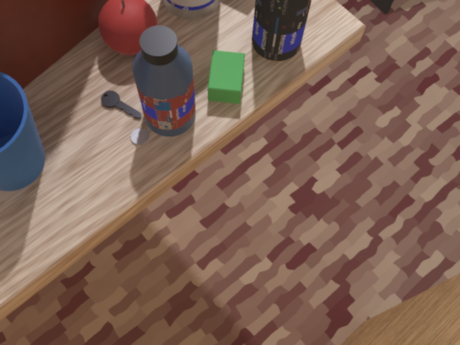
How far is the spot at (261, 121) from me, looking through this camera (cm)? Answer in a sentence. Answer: The spot at (261, 121) lies at roughly 149.4 centimeters from the camera.
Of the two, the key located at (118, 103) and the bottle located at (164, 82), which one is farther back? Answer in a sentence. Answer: Measured from the camera, the farther of the key located at (118, 103) and the bottle located at (164, 82) is the key.
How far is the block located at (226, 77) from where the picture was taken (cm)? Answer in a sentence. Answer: The depth of the block located at (226, 77) is 51.9 centimeters.
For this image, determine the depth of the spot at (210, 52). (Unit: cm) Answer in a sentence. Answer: The spot at (210, 52) sits 56.0 centimeters from the camera.
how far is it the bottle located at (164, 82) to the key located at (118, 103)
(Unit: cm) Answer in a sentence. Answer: The distance separating the bottle located at (164, 82) and the key located at (118, 103) is roughly 10.8 centimeters.
